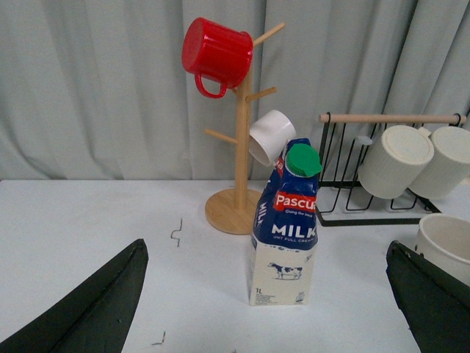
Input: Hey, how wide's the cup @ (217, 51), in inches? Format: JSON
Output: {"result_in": 3.5}
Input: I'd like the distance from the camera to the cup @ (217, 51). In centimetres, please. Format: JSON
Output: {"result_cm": 34.8}
